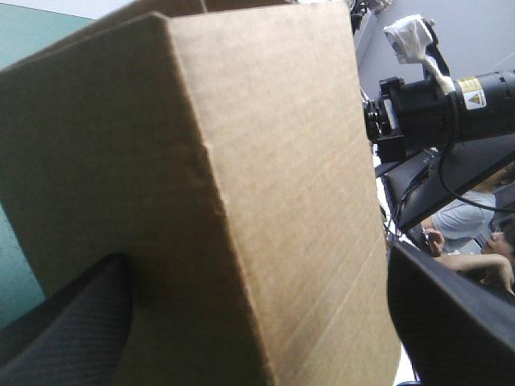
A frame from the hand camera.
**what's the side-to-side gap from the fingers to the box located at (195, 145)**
1.5 cm to the left.

